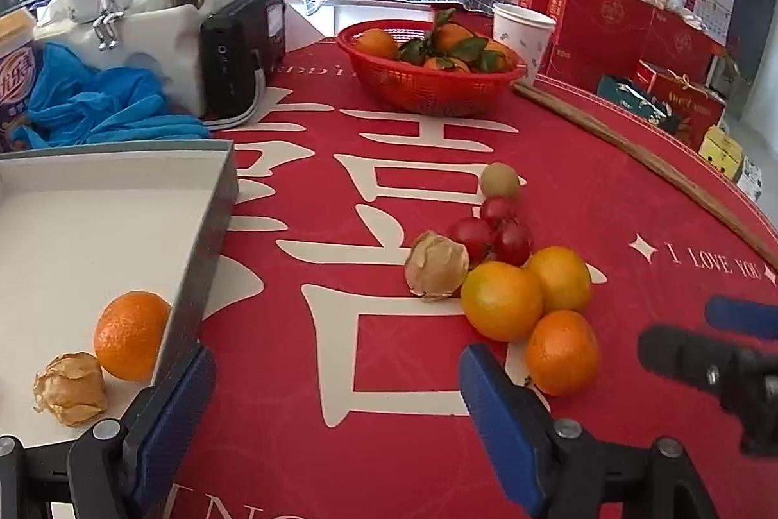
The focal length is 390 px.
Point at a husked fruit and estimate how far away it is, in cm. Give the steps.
Location: (436, 265)
Endpoints: (421, 296), (451, 237)
Size in pixels = √((451 − 421)² + (296 − 237)²) = 66 px
True size ≈ 3.0 cm
Distance = focal length × true size ÷ size in pixels = 390 × 3.0 ÷ 66 = 17.7 cm
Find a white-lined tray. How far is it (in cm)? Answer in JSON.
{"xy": [45, 188], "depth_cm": 22.8}
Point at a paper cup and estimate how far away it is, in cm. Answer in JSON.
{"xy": [526, 34], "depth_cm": 33.0}
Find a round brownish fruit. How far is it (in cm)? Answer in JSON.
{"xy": [498, 179], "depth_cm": 21.8}
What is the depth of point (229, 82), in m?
0.273
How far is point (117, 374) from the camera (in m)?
0.125
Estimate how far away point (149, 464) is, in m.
0.064
